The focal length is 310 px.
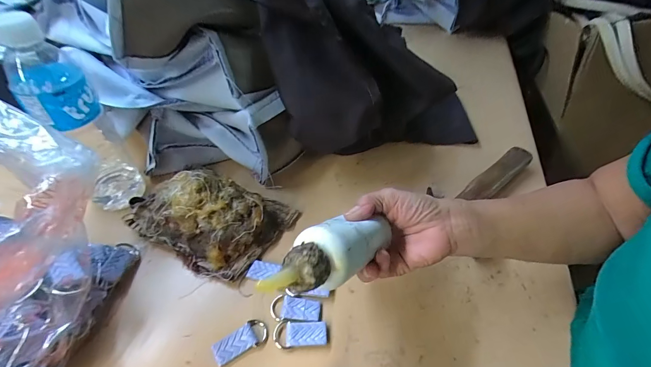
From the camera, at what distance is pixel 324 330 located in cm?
29.4

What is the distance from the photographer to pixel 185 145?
15.80 inches

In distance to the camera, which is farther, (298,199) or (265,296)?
(298,199)

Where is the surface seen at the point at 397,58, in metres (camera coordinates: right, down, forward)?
(0.096, -0.167, 0.414)

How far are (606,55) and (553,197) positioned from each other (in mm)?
564

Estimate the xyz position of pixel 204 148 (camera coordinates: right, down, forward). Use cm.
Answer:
(-16.0, -4.7, 41.3)

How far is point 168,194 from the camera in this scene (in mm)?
333

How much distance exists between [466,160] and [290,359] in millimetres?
366

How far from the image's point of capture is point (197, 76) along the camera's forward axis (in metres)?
0.346

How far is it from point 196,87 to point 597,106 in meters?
0.800

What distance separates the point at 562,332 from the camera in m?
0.303

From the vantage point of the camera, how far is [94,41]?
0.358 meters

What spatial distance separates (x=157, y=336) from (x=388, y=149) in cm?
37.1

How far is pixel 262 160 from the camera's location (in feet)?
1.210

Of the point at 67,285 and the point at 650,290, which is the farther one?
the point at 67,285

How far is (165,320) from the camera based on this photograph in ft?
0.997

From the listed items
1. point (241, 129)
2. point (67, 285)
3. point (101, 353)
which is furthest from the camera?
point (241, 129)

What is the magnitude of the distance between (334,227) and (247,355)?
155 mm

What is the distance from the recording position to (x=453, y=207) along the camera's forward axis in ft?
0.902

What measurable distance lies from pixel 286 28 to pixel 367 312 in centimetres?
31.0

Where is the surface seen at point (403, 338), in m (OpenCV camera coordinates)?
(0.075, 0.148, 0.299)

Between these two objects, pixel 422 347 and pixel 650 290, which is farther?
pixel 422 347

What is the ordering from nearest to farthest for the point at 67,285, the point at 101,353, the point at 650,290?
the point at 650,290
the point at 67,285
the point at 101,353
